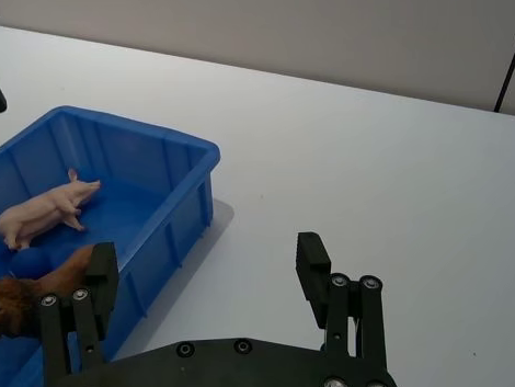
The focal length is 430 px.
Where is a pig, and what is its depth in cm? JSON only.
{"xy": [50, 211], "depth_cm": 36.6}
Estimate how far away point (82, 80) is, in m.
0.601
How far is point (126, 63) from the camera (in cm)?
63.2
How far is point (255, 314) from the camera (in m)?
0.299
